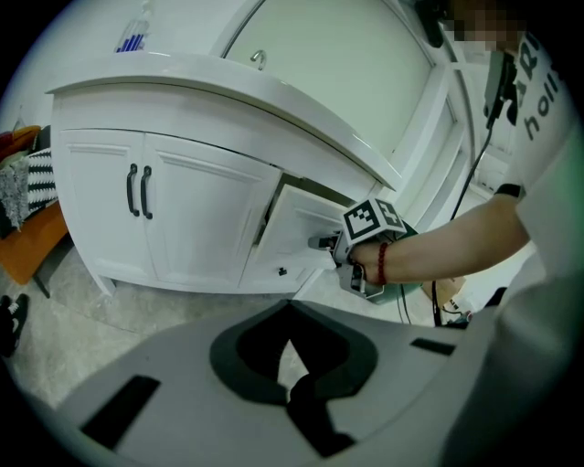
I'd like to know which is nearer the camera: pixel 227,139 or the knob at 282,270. Pixel 227,139
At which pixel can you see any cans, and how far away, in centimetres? Not in the image
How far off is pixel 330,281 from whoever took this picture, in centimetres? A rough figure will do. About 104cm
